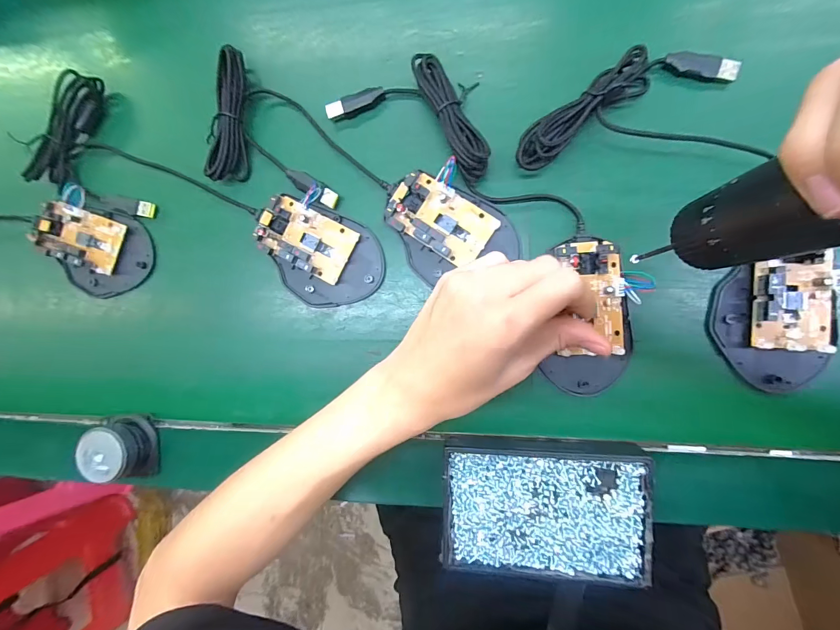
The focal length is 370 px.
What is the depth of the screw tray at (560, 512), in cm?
25.6
